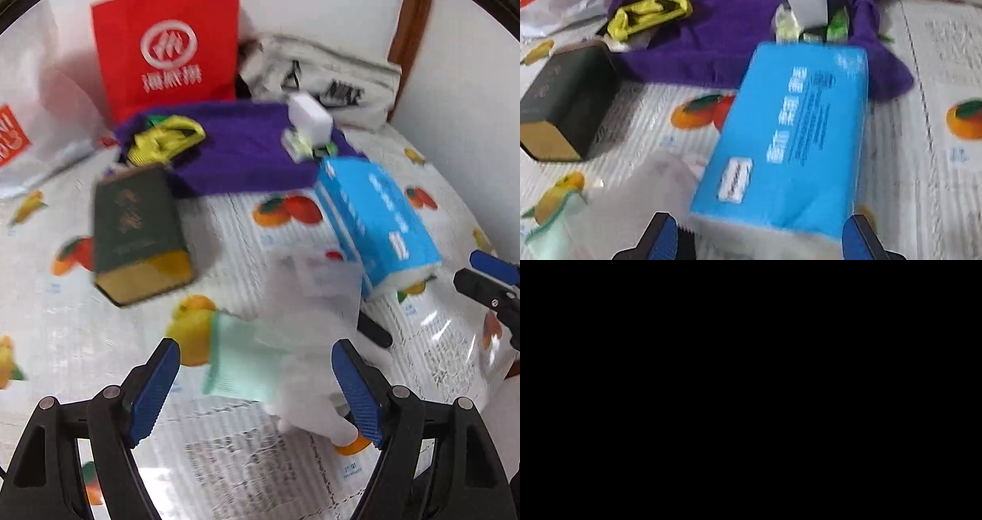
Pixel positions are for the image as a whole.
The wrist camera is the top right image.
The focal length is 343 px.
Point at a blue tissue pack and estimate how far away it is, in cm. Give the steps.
Position in the image: (786, 144)
Endpoints: (718, 138), (859, 162)
Size in the image = √((859 − 718)² + (162 − 138)²) = 143 px
Physical size ≈ 8.6 cm
Depth = focal length × physical size / size in the image = 343 × 8.6 / 143 = 20.6 cm
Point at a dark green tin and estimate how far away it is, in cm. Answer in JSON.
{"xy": [565, 100], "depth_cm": 27.3}
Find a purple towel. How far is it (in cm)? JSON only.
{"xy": [730, 32], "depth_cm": 38.6}
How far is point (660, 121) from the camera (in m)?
0.315
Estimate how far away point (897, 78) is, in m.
0.285
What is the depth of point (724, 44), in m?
0.370
